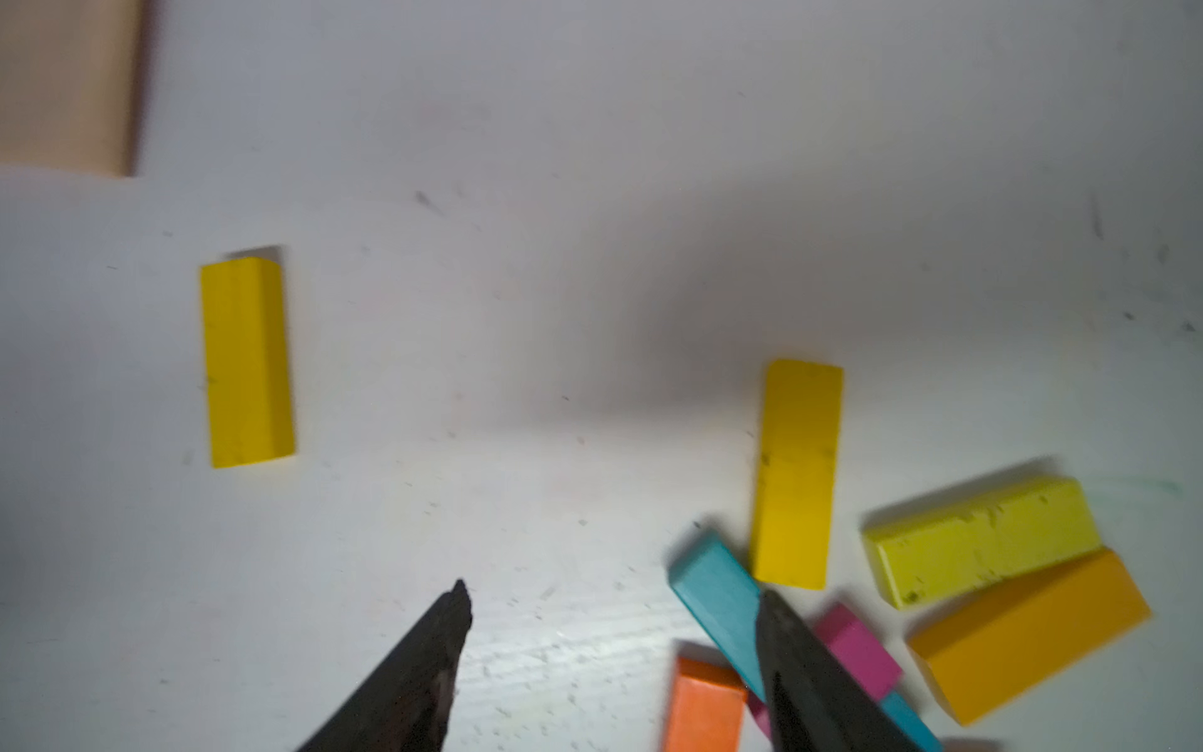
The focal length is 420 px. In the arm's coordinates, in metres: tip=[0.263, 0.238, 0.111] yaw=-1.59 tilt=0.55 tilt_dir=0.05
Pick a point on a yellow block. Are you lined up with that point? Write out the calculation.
Yellow block: pixel (799, 424)
Spot straight below the gripper: (609, 510)
Offset right in the image ≈ 0.083 m
Offset up in the image ≈ 0.039 m
Image right, in the arm's axes = (cos(yaw), sin(yaw)) = (cos(-1.59), sin(-1.59)) = (-0.019, -1.000)
Image up, in the arm's axes = (-sin(yaw), cos(yaw)) = (1.000, -0.019)
Move = offset right × image right + offset up × image up = 0.083 × (-0.019, -1.000) + 0.039 × (1.000, -0.019) = (0.037, -0.084) m
New position = tip + move = (0.263, 0.238) + (0.037, -0.084) = (0.300, 0.154) m
Distance to move = √(0.037² + (-0.084)²) = 0.092 m
Lined up (within 0.02 m)? 0.092 ≥ 0.02, so no
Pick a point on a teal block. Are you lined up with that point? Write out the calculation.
Teal block: pixel (716, 588)
Spot straight below the gripper: (609, 510)
Offset right in the image ≈ 0.047 m
Offset up in the image ≈ -0.027 m
Image right, in the arm's axes = (cos(yaw), sin(yaw)) = (cos(-1.59), sin(-1.59)) = (-0.019, -1.000)
Image up, in the arm's axes = (-sin(yaw), cos(yaw)) = (1.000, -0.019)
Move = offset right × image right + offset up × image up = 0.047 × (-0.019, -1.000) + (-0.027) × (1.000, -0.019) = (-0.028, -0.046) m
New position = tip + move = (0.263, 0.238) + (-0.028, -0.046) = (0.235, 0.192) m
Distance to move = √((-0.028)² + (-0.046)²) = 0.054 m
Lined up (within 0.02 m)? 0.054 ≥ 0.02, so no
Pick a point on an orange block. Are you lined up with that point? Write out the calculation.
Orange block: pixel (708, 687)
Spot straight below the gripper: (609, 510)
Offset right in the image ≈ 0.043 m
Offset up in the image ≈ -0.067 m
Image right, in the arm's axes = (cos(yaw), sin(yaw)) = (cos(-1.59), sin(-1.59)) = (-0.019, -1.000)
Image up, in the arm's axes = (-sin(yaw), cos(yaw)) = (1.000, -0.019)
Move = offset right × image right + offset up × image up = 0.043 × (-0.019, -1.000) + (-0.067) × (1.000, -0.019) = (-0.068, -0.042) m
New position = tip + move = (0.263, 0.238) + (-0.068, -0.042) = (0.195, 0.196) m
Distance to move = √((-0.068)² + (-0.042)²) = 0.080 m
Lined up (within 0.02 m)? 0.080 ≥ 0.02, so no
